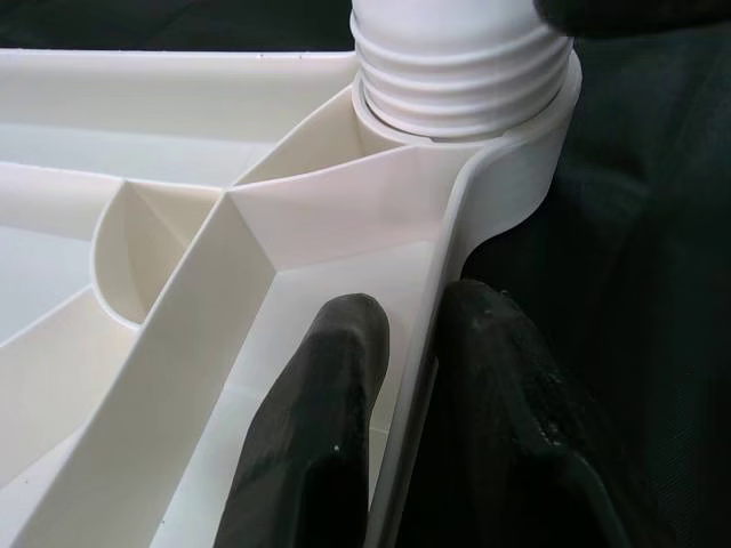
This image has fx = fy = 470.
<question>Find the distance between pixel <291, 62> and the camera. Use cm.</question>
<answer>Estimated at 16 cm.</answer>
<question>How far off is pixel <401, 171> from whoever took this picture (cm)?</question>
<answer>About 12 cm from the camera.</answer>
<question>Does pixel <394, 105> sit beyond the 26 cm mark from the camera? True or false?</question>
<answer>false</answer>
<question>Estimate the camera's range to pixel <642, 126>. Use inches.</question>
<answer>That's 6 in.</answer>
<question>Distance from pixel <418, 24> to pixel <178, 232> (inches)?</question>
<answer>4 in</answer>
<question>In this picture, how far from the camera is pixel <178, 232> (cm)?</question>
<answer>The depth is 15 cm.</answer>
